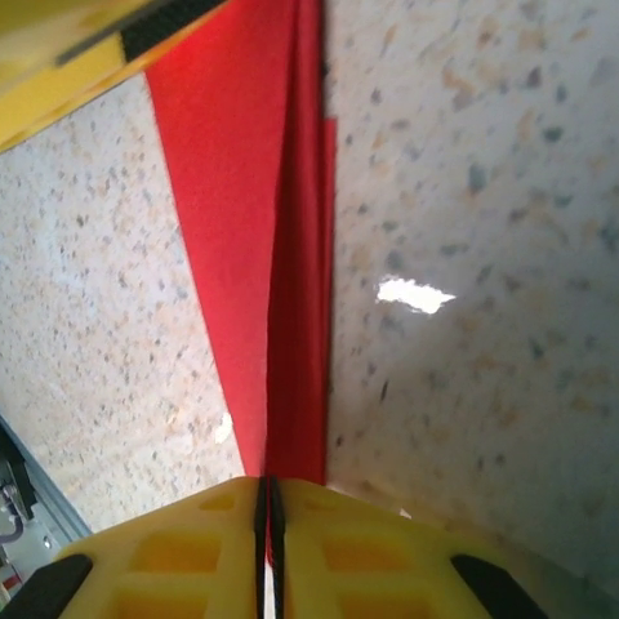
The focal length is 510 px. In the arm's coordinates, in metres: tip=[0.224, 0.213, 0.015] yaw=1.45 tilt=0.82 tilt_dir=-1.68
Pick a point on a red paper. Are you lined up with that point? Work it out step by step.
Red paper: pixel (237, 90)
Going straight down, the gripper lands at: (296, 481)
Error right in the image ≈ -0.015 m
Error up in the image ≈ 0.069 m
Image right, in the arm's axes = (cos(yaw), sin(yaw)) = (cos(1.45), sin(1.45)) = (0.121, 0.993)
Image up, in the arm's axes = (-sin(yaw), cos(yaw)) = (-0.993, 0.121)
Move = error right * image right + error up * image up = -0.015 * (0.121, 0.993) + 0.069 * (-0.993, 0.121) = (-0.070, -0.007) m
Goal = tip + move = (0.224, 0.213) + (-0.070, -0.007) = (0.154, 0.206) m
Length of the move = sqrt((-0.070)^2 + (-0.007)^2) = 0.070 m
Lined up (within 0.02 m)? 0.070 >= 0.02, so no
